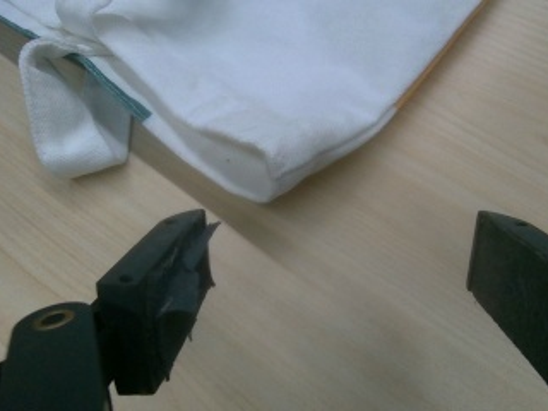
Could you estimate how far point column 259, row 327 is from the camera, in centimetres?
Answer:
About 13.0 centimetres.
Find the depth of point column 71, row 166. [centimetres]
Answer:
The depth is 15.1 centimetres.
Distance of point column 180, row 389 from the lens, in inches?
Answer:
Close to 4.8 inches.
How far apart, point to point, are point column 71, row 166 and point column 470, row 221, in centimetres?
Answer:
Looks like 16.3 centimetres.
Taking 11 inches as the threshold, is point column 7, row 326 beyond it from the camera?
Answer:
no
